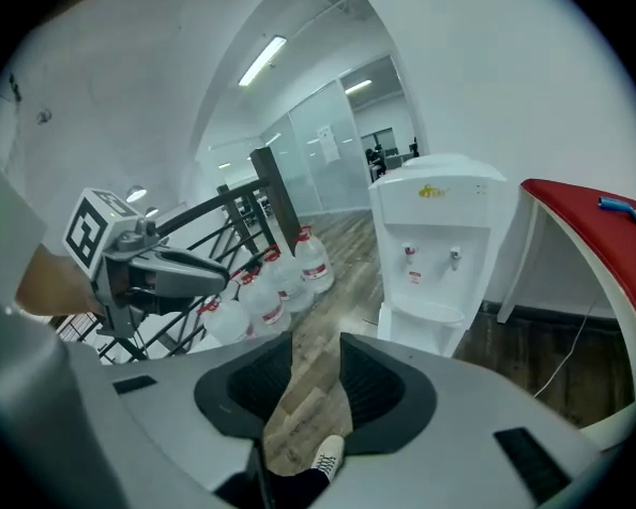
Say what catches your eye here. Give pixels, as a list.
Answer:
- white shoe (328,458)

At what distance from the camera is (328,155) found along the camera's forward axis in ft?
8.95

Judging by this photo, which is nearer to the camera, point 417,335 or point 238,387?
point 238,387

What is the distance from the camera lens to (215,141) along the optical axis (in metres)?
2.69

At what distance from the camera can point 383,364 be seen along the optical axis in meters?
0.07

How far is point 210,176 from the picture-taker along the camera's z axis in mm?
2780

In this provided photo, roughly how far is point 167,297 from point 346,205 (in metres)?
3.25

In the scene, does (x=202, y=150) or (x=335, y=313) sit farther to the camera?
(x=202, y=150)

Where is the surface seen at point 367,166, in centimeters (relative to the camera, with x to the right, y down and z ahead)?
(83.9, -146.6, 247.8)

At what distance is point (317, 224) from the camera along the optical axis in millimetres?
3007

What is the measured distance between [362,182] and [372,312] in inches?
93.22

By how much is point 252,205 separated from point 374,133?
5.13 meters

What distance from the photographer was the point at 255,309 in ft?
3.12

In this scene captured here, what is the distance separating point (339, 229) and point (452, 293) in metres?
2.09

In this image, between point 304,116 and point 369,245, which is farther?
point 304,116

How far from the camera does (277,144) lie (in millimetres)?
3138

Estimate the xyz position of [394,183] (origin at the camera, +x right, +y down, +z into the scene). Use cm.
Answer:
(16.5, -15.1, 31.7)

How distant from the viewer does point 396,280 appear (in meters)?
0.49
